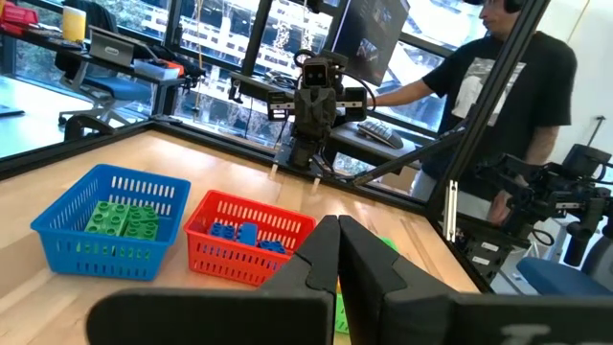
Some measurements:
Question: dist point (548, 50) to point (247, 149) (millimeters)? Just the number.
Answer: 831

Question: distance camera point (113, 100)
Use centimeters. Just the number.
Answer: 261.8

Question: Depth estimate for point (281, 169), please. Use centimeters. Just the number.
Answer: 75.6

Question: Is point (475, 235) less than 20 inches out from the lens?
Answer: no

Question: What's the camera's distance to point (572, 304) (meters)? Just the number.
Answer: 0.034

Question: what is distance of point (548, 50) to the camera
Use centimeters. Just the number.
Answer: 80.8

